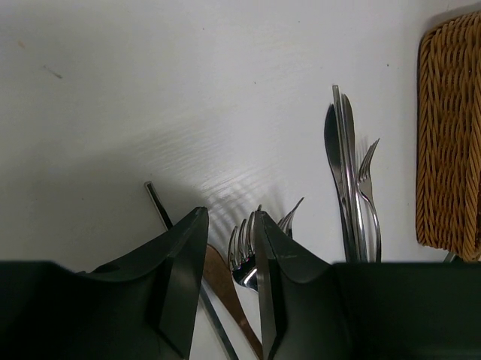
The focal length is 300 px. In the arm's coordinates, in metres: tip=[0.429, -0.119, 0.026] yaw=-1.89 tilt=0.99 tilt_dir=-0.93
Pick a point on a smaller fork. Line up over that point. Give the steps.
Smaller fork: at (364, 184)
Spot straight below the gripper: (214, 211)
Error right in the image ≈ 0.167 m
Error up in the image ≈ 0.001 m
Image right, in the arm's axes = (cos(yaw), sin(yaw)) = (cos(-1.89), sin(-1.89)) = (-0.314, -0.949)
Image up, in the arm's axes = (-sin(yaw), cos(yaw)) = (0.949, -0.314)
Move = error right · image right + error up · image up = 0.167 · (-0.314, -0.949) + 0.001 · (0.949, -0.314) = (-0.051, -0.159) m
New position = tip + move = (0.429, -0.119) + (-0.051, -0.159) = (0.378, -0.278) m
Distance to move = √((-0.051)² + (-0.159)²) = 0.167 m
Lined up before the move (within 0.02 m)? 0.167 ≥ 0.02, so no
